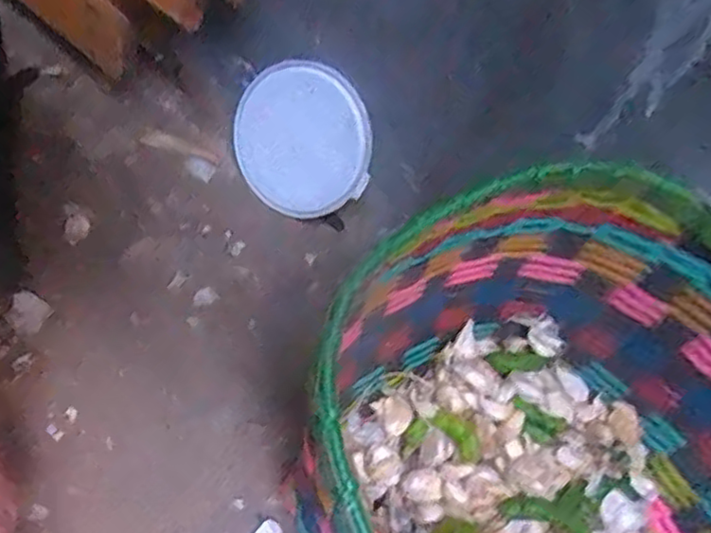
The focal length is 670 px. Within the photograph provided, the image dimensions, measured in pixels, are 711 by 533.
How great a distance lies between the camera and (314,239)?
1.971ft

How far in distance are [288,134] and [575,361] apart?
284 mm

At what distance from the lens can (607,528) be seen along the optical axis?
48.7 centimetres

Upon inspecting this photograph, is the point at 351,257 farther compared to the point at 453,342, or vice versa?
the point at 351,257

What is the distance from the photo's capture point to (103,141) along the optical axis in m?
0.594

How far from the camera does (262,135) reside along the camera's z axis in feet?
1.911

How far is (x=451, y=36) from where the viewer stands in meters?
0.473

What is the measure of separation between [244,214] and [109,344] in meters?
0.169

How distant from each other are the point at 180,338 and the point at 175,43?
29.0 centimetres

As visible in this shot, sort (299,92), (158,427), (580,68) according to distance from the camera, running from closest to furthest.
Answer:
(580,68), (158,427), (299,92)

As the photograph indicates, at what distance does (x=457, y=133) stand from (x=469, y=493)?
0.254m

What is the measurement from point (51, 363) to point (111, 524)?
13.4 centimetres

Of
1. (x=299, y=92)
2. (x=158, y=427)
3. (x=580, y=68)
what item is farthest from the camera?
(x=299, y=92)

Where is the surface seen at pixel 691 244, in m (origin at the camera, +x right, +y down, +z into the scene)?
(0.186, -0.010, 0.437)

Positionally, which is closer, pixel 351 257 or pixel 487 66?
pixel 487 66

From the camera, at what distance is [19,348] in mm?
480

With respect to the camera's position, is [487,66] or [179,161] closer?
[487,66]

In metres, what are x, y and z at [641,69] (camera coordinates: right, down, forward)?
(0.148, -0.104, 0.413)

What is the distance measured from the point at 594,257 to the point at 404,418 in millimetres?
162

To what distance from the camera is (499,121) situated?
0.493 metres

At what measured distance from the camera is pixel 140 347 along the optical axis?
52.0cm

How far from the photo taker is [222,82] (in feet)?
2.059

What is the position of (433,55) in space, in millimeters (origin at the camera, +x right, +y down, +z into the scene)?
(48, -141, 489)
